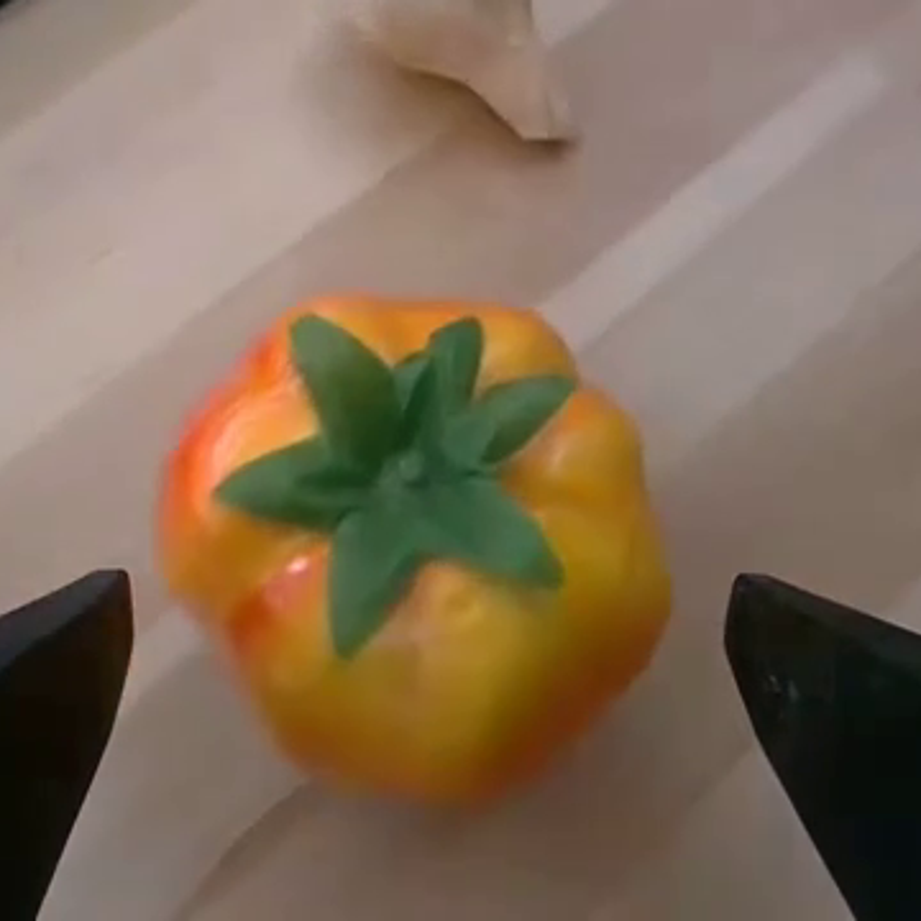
Q: If someone viewed this photo upside down, would the garlic bulb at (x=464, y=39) look higher than the orange-yellow tomato at (x=431, y=717) to them?
A: no
Q: If the camera may only move in a straight line, which of the garlic bulb or the orange-yellow tomato at (x=431, y=717) is the longer trip to bump?
A: the garlic bulb
Q: Once the picture is rotated 180 degrees, which would have the smaller top-origin y pixel value, the orange-yellow tomato at (x=431, y=717) or the garlic bulb?
A: the orange-yellow tomato
Q: Suppose a leash fixed at the camera lets a toy go as far as the orange tomato at (x=413, y=564) at most. Could the toy get to the garlic bulb?
A: no
